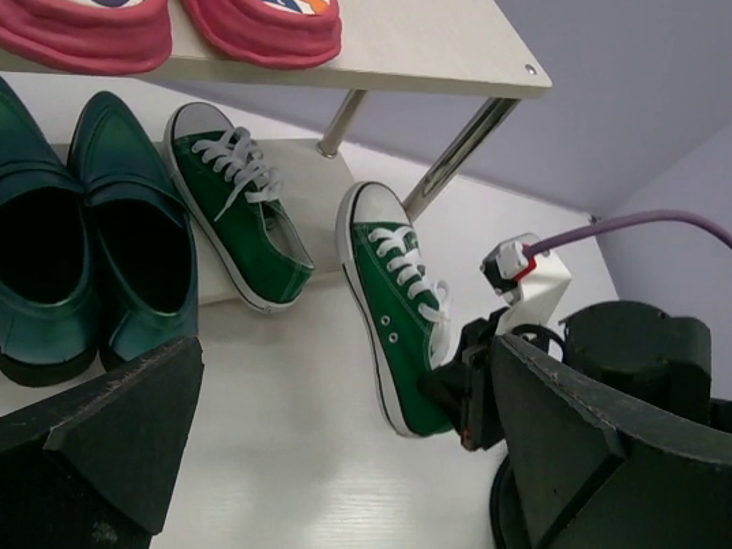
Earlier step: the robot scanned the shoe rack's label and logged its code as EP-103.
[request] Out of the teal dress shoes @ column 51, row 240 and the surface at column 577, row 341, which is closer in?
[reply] surface at column 577, row 341
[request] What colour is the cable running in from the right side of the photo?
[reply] Purple
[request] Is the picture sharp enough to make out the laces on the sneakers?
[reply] Yes, the image is clear enough to see the laces, though it is slightly soft and grainy.
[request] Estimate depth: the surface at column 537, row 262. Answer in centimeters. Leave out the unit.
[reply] 34.7
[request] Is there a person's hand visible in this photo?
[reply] No, there is no person's hand in view.
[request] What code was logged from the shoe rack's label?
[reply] EP-103
